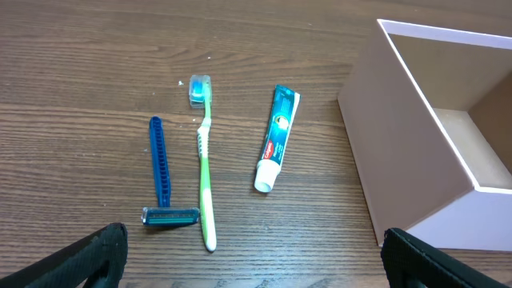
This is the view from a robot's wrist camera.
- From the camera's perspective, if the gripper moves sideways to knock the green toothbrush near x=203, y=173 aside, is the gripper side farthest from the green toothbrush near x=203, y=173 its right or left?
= right
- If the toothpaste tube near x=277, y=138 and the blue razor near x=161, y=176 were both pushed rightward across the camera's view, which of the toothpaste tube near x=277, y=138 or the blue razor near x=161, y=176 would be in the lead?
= the toothpaste tube
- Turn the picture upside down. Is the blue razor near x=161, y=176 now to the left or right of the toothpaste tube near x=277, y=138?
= right
